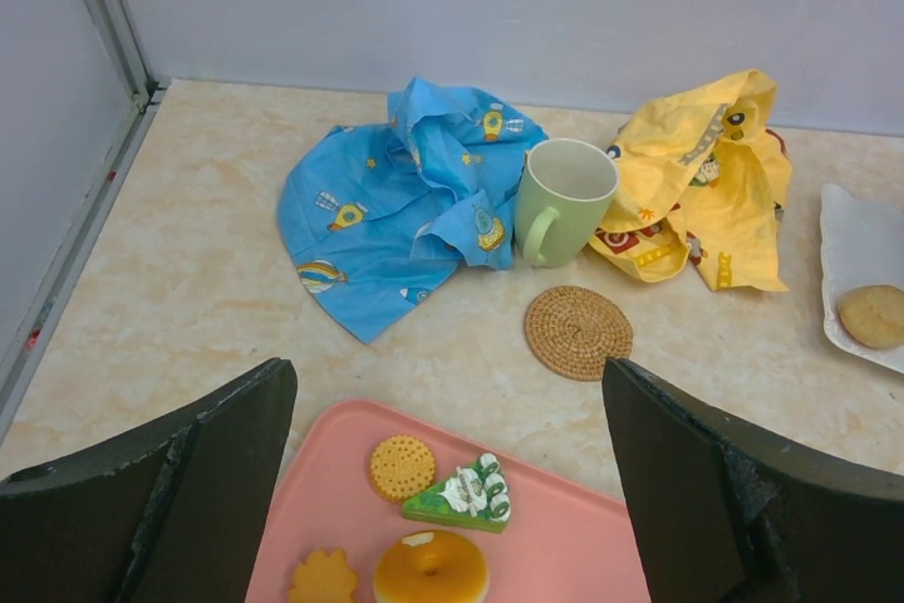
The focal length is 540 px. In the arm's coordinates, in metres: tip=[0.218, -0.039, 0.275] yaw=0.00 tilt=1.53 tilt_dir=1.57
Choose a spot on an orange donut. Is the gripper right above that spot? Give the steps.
Orange donut: pixel (432, 570)
Going straight down, the gripper lands at: (408, 560)
Offset right in the picture ≈ 0.014 m
Offset up in the picture ≈ -0.005 m
Picture right, in the arm's axes = (cos(yaw), sin(yaw)) = (cos(0.00), sin(0.00)) = (1.000, 0.000)
Picture up, in the arm's axes = (-sin(yaw), cos(yaw)) = (0.000, 1.000)
Move = offset right × picture right + offset up × picture up = 0.014 × (1.000, 0.000) + (-0.005) × (0.000, 1.000) = (0.014, -0.005) m
Target = tip + move = (0.218, -0.039) + (0.014, -0.005) = (0.232, -0.044) m
Length of the move = √(0.014² + (-0.005)²) = 0.015 m
Lined up (within 0.02 m)? 0.015 < 0.02, so yes
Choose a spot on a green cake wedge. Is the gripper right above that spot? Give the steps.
Green cake wedge: pixel (466, 501)
Going straight down, the gripper lands at: (408, 560)
Offset right in the picture ≈ 0.036 m
Offset up in the picture ≈ 0.037 m
Picture right, in the arm's axes = (cos(yaw), sin(yaw)) = (cos(0.00), sin(0.00)) = (1.000, 0.000)
Picture up, in the arm's axes = (-sin(yaw), cos(yaw)) = (0.000, 1.000)
Move = offset right × picture right + offset up × picture up = 0.036 × (1.000, 0.000) + 0.037 × (0.000, 1.000) = (0.036, 0.037) m
Target = tip + move = (0.218, -0.039) + (0.036, 0.037) = (0.254, -0.002) m
Length of the move = √(0.036² + 0.037²) = 0.052 m
Lined up (within 0.02 m)? 0.052 ≥ 0.02, so no
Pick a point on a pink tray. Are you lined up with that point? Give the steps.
Pink tray: pixel (561, 558)
Going straight down, the gripper lands at: (408, 560)
Offset right in the picture ≈ 0.106 m
Offset up in the picture ≈ 0.012 m
Picture right, in the arm's axes = (cos(yaw), sin(yaw)) = (cos(0.00), sin(0.00)) = (1.000, 0.000)
Picture up, in the arm's axes = (-sin(yaw), cos(yaw)) = (0.000, 1.000)
Move = offset right × picture right + offset up × picture up = 0.106 × (1.000, 0.000) + 0.012 × (0.000, 1.000) = (0.106, 0.012) m
Target = tip + move = (0.218, -0.039) + (0.106, 0.012) = (0.324, -0.027) m
Length of the move = √(0.106² + 0.012²) = 0.107 m
Lined up (within 0.02 m)? 0.107 ≥ 0.02, so no
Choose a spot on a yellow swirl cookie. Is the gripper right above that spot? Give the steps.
Yellow swirl cookie: pixel (403, 459)
Going straight down, the gripper lands at: (408, 560)
Offset right in the picture ≈ -0.006 m
Offset up in the picture ≈ 0.074 m
Picture right, in the arm's axes = (cos(yaw), sin(yaw)) = (cos(0.00), sin(0.00)) = (1.000, 0.000)
Picture up, in the arm's axes = (-sin(yaw), cos(yaw)) = (0.000, 1.000)
Move = offset right × picture right + offset up × picture up = -0.006 × (1.000, 0.000) + 0.074 × (0.000, 1.000) = (-0.006, 0.074) m
Target = tip + move = (0.218, -0.039) + (-0.006, 0.074) = (0.212, 0.035) m
Length of the move = √((-0.006)² + 0.074²) = 0.074 m
Lined up (within 0.02 m)? 0.074 ≥ 0.02, so no
